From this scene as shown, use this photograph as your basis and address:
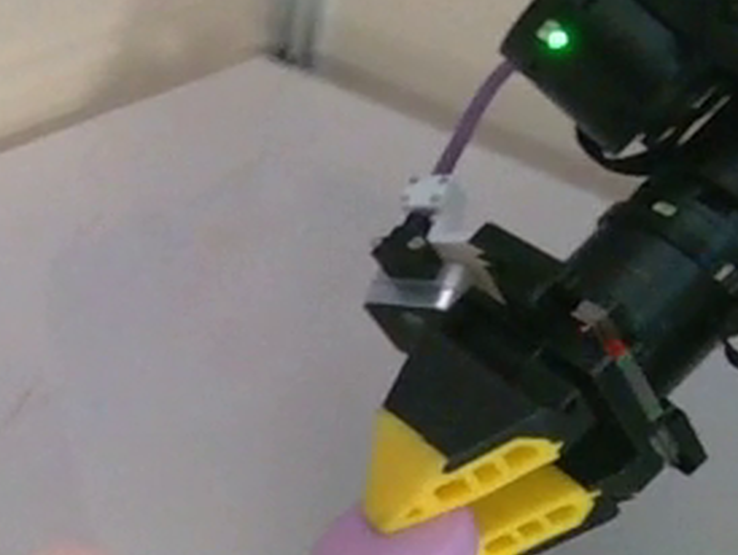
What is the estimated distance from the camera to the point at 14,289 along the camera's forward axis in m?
0.574

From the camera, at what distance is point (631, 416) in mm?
352

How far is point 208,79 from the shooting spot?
843 mm

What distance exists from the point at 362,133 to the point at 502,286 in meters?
0.454

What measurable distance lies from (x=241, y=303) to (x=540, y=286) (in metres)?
0.278

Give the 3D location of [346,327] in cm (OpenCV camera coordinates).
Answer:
(-1.4, 2.8, 59.0)

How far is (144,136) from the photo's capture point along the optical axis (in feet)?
2.453

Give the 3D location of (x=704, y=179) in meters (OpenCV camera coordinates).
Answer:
(0.107, -0.031, 0.374)

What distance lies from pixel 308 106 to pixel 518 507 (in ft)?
1.663

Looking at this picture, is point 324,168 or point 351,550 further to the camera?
point 324,168

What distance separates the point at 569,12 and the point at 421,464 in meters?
0.161

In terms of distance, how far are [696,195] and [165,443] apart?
0.255m

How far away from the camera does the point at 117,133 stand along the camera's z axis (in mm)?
746

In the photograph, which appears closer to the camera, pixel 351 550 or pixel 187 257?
pixel 351 550

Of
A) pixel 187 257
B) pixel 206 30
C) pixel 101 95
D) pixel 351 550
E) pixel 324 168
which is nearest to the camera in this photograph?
pixel 351 550

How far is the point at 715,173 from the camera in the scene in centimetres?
37.4

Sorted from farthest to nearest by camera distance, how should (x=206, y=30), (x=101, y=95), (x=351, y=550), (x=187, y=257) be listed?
(x=206, y=30) > (x=101, y=95) > (x=187, y=257) > (x=351, y=550)

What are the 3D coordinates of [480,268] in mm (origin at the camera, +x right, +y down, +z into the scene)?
(41, -3, 416)

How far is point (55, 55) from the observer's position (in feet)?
2.428

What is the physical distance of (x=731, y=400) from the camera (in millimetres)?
586

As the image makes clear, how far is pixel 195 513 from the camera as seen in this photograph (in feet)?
1.500

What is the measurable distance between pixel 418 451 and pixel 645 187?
124 millimetres
